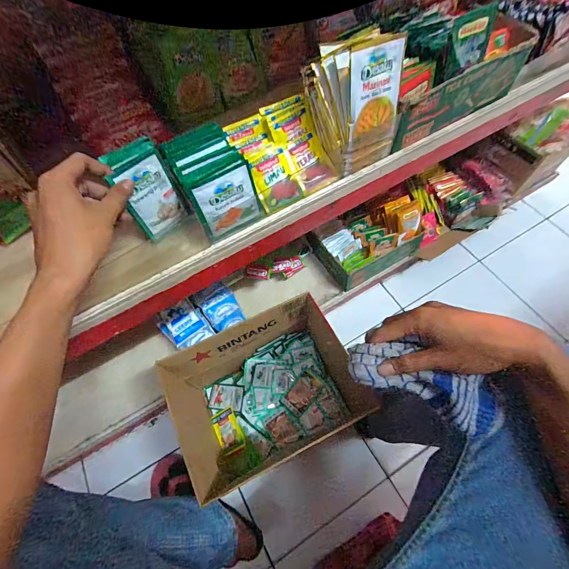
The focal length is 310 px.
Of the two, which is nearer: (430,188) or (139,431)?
(139,431)

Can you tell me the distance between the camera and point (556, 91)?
1.873 feet

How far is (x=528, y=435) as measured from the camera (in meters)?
0.298

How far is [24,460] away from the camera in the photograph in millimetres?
240

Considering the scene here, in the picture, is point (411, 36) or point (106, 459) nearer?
point (411, 36)

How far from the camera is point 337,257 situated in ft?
2.579

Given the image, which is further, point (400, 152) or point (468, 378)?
point (400, 152)

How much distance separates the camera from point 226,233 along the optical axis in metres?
0.416

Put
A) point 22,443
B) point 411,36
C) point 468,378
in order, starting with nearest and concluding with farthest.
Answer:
1. point 22,443
2. point 468,378
3. point 411,36

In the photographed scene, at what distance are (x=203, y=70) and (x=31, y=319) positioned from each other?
0.470m

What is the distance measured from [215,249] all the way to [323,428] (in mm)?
519

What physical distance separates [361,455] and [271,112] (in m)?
0.715

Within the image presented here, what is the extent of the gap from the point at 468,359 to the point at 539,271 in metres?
1.184

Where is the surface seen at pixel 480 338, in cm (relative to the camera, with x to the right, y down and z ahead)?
(17.6, 4.9, 27.8)

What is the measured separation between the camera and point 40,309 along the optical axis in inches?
9.89

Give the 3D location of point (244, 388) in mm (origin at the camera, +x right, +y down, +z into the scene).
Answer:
(-98, 251, 751)

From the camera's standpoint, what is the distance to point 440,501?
1.052ft

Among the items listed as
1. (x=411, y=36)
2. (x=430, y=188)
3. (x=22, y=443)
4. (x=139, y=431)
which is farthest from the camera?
(x=430, y=188)

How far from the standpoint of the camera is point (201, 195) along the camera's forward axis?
0.360 m

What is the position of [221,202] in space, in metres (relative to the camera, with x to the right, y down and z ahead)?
(-0.077, -0.099, 0.377)

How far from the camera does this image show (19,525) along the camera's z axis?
0.234 m

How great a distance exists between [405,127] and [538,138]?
0.715 meters

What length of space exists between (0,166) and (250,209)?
385 mm
